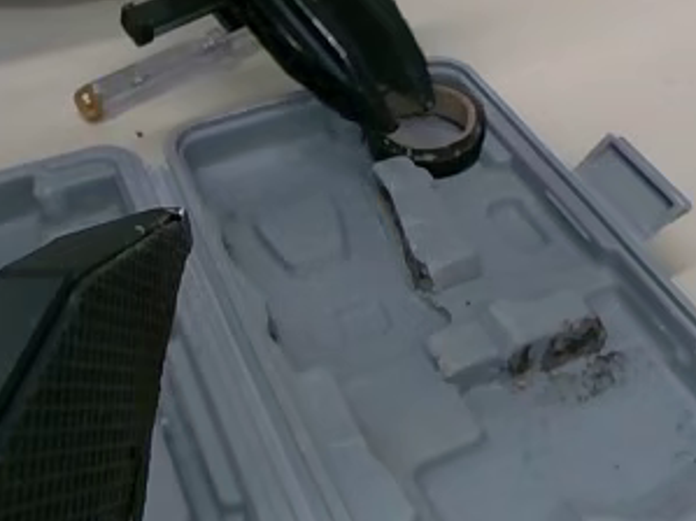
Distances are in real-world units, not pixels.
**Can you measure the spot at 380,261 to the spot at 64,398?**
My estimate is 220 mm.

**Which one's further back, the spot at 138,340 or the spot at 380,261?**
The spot at 380,261 is deeper.

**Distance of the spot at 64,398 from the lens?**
Around 74 mm.

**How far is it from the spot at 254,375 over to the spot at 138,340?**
I get 166 mm.

